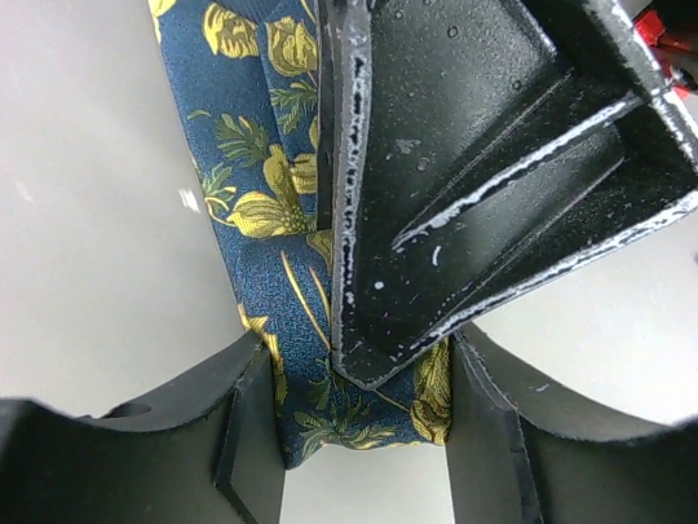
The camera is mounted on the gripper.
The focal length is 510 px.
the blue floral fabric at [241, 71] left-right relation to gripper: left
